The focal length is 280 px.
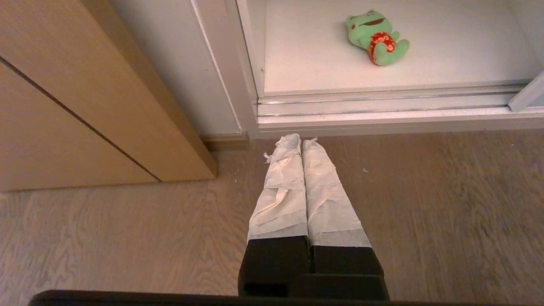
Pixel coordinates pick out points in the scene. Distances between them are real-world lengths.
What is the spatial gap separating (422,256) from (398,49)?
53.1cm

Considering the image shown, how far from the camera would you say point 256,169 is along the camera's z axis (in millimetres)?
756

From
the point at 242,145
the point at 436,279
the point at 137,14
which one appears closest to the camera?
the point at 137,14

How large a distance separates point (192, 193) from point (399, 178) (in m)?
0.548

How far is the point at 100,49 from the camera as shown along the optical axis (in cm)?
33.5

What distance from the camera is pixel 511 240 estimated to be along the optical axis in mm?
630

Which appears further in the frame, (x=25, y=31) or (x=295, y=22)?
(x=295, y=22)

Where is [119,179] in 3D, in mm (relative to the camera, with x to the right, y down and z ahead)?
(-404, 60, 717)

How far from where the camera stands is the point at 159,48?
0.486m

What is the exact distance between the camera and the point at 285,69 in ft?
2.644

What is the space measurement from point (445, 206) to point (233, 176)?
544 mm

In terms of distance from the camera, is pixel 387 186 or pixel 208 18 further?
pixel 387 186

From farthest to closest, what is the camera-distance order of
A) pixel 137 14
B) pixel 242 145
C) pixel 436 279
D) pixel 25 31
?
pixel 242 145, pixel 436 279, pixel 137 14, pixel 25 31

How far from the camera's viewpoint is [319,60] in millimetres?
807

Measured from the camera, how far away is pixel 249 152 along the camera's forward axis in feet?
2.567

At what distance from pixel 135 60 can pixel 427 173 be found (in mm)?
706

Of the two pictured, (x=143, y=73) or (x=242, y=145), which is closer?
(x=143, y=73)

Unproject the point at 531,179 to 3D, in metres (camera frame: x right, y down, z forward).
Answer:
(0.648, 0.059, 0.684)

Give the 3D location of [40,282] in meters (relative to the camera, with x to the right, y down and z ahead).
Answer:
(-0.583, 0.316, 0.678)

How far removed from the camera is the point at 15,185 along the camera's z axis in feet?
2.416

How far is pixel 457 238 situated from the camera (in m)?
0.642

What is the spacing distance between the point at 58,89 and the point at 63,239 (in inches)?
20.04

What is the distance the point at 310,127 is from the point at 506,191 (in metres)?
0.514
